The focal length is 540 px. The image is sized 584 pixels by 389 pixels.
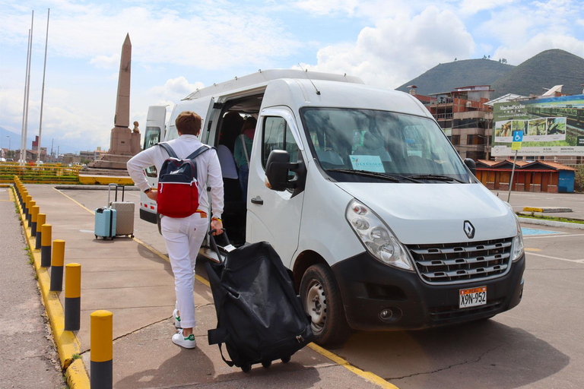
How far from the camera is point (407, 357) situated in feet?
14.6

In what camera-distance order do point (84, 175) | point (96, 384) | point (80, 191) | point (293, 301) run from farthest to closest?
point (84, 175) > point (80, 191) > point (293, 301) > point (96, 384)

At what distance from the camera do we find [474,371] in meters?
4.17

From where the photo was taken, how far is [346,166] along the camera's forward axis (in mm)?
4836

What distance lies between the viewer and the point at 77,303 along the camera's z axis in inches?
186

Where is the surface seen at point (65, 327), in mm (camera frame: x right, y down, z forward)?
(-1994, 1176, 4758)

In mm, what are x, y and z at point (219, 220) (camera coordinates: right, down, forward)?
(-601, 217, 4465)

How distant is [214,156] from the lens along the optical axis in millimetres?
4562

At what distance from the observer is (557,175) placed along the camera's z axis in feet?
188

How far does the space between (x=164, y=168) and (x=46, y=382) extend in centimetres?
179

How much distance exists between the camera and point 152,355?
4.24 metres

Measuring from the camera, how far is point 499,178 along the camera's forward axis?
64.3 m

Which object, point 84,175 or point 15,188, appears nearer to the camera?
point 15,188

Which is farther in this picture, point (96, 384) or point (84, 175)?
point (84, 175)

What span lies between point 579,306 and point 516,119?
6323 centimetres

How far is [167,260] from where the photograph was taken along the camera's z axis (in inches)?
341

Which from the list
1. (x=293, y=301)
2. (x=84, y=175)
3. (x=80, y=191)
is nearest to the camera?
(x=293, y=301)

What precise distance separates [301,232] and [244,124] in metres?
3.23

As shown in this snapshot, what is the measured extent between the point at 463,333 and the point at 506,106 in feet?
220

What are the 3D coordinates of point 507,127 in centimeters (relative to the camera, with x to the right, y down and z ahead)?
(2618, -817, 6556)

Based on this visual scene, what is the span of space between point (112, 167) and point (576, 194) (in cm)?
4510

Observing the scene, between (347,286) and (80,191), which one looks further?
(80,191)

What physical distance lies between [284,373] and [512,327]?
108 inches
